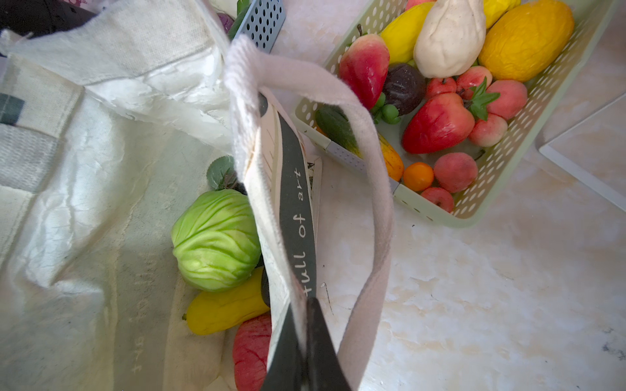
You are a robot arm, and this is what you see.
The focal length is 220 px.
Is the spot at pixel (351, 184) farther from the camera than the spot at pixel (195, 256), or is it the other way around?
The spot at pixel (351, 184).

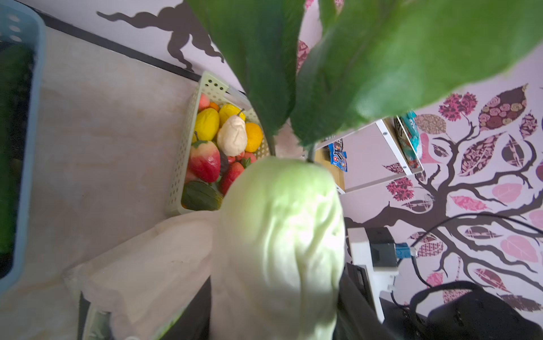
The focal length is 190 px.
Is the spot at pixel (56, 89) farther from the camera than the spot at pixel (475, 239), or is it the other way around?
The spot at pixel (475, 239).

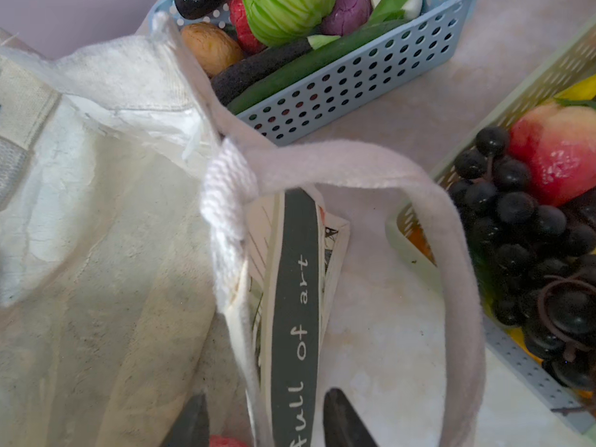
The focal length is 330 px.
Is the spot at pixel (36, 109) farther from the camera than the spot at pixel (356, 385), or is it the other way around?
The spot at pixel (356, 385).

